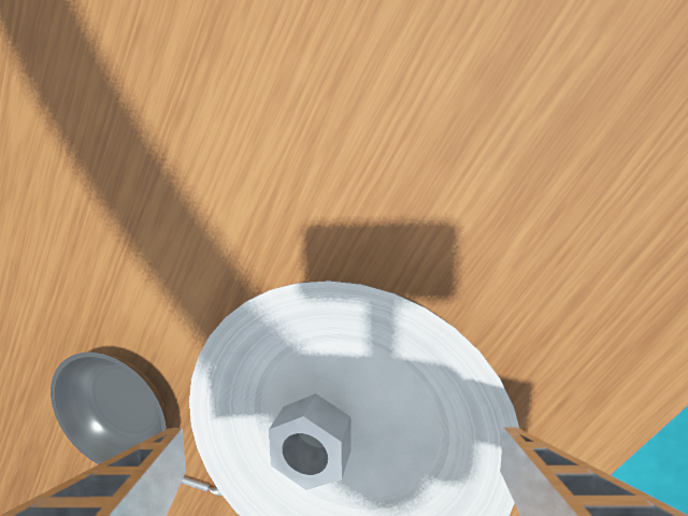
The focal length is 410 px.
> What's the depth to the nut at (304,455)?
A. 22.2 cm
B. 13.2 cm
A. 22.2 cm
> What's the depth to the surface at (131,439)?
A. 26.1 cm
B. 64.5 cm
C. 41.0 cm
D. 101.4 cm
A. 26.1 cm
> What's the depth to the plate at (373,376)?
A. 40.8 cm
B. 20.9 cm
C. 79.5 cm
B. 20.9 cm
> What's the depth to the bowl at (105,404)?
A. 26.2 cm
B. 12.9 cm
A. 26.2 cm
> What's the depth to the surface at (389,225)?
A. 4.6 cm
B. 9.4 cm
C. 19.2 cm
C. 19.2 cm
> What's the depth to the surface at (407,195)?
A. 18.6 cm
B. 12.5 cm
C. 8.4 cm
A. 18.6 cm
